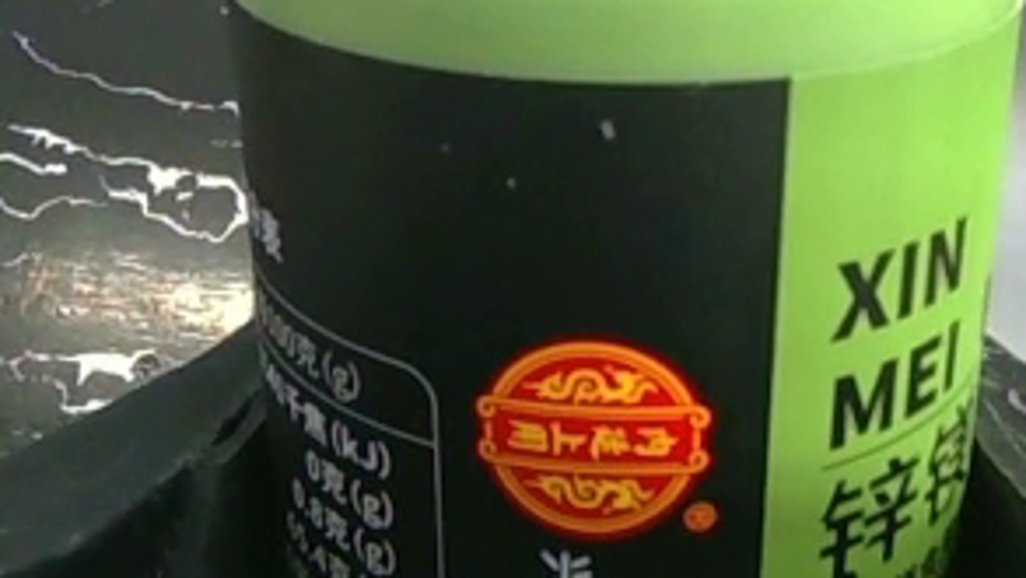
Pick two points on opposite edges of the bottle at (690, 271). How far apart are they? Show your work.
Real size ≈ 4.4 cm
Opposite edges: (257, 271), (989, 271)
Apparent size = 989 − 257 = 732 px
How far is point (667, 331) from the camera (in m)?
0.071
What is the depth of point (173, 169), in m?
0.432
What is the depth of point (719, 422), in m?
0.073
